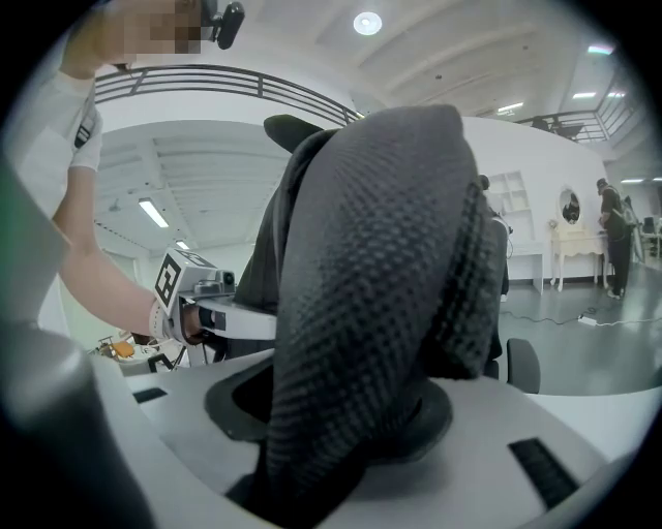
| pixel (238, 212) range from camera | 118 inches |
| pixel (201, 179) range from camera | 65 inches |
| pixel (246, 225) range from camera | 148 inches |
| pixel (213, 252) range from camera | 165 inches |
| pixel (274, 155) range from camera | 68 inches |
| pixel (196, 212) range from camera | 95 inches |
